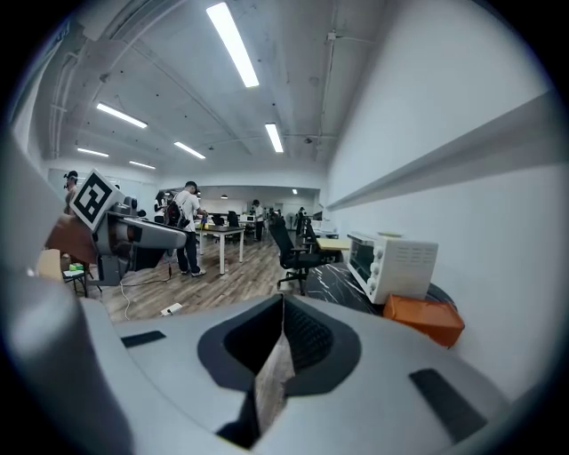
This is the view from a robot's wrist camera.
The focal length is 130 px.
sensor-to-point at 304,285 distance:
1.9 meters
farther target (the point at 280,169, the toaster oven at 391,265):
the point at 280,169
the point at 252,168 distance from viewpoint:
4.5 meters
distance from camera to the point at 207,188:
5.2 meters
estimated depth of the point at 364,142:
1.4 meters
